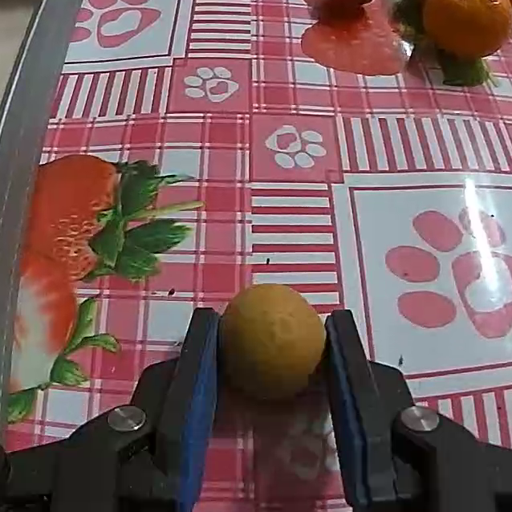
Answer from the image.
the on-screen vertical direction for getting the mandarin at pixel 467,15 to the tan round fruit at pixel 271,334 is down
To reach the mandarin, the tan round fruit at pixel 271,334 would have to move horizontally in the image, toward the right.
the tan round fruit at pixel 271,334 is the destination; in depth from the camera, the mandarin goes closer
